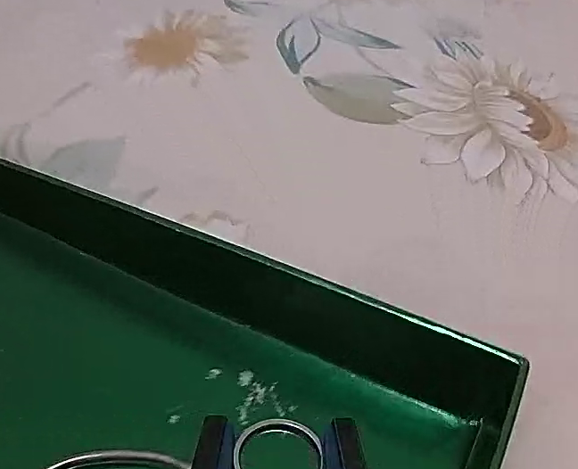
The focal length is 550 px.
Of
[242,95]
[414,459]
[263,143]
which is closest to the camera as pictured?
[414,459]

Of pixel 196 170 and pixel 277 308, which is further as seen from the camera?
pixel 196 170

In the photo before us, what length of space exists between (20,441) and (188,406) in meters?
0.05

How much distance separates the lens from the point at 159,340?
0.17 meters

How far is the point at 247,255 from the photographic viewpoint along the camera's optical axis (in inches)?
5.99

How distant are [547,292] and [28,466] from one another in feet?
0.59

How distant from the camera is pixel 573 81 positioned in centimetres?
30.3

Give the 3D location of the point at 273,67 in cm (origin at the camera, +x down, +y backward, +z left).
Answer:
(-9.2, -29.3, 0.8)

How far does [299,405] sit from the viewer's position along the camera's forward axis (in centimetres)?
15.1

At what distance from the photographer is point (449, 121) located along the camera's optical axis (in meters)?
0.26

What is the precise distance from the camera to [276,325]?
0.16 metres

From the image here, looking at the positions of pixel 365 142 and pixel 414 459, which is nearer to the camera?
pixel 414 459

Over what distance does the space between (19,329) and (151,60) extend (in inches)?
7.40

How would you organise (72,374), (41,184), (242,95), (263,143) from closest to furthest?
(72,374), (41,184), (263,143), (242,95)

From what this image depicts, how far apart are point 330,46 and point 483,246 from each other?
169 mm

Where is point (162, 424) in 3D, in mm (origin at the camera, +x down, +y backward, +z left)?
(54, -148, 36)

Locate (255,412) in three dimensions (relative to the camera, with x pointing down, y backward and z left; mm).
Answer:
(50, -150, 9)

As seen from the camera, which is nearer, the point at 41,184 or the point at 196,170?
the point at 41,184

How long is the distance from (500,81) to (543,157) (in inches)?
2.86

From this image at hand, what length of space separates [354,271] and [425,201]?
4.9cm

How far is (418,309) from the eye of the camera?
0.18m

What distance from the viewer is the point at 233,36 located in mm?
322

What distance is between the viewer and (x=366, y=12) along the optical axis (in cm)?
35.7
